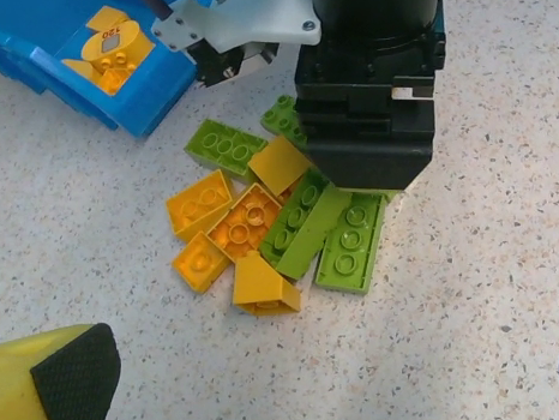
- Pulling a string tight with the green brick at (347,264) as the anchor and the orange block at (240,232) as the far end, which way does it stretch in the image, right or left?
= left
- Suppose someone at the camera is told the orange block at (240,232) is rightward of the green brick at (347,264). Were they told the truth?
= no
